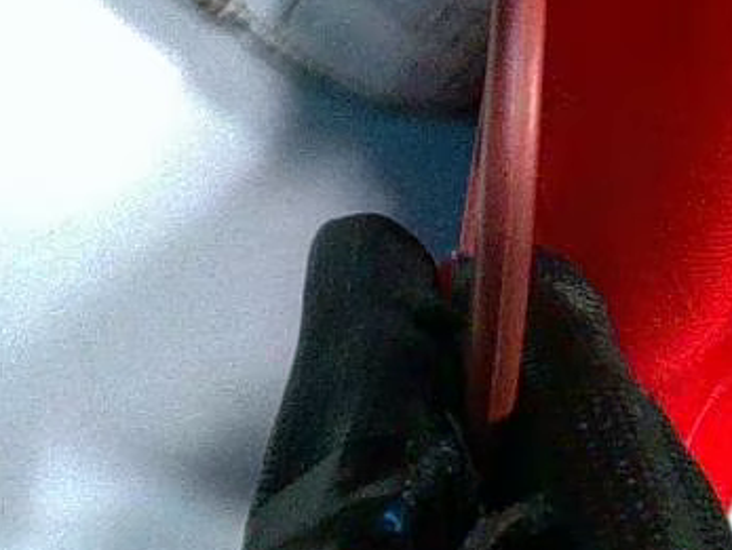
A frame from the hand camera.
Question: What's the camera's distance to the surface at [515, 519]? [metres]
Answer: From the viewpoint of this photo, the surface at [515, 519] is 0.061m away.

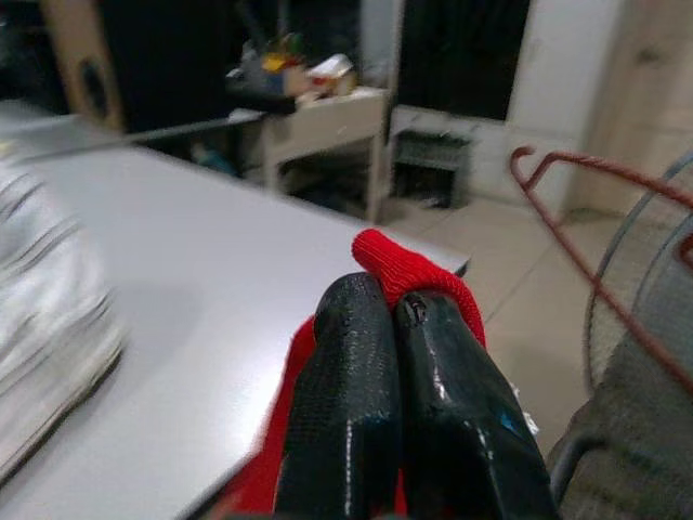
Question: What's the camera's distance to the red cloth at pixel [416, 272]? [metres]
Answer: From the viewpoint of this photo, the red cloth at pixel [416, 272] is 0.084m away.

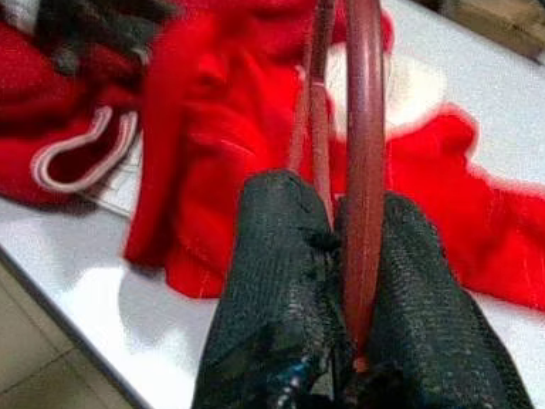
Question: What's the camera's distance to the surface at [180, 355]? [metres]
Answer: From the viewpoint of this photo, the surface at [180, 355] is 0.320m away.

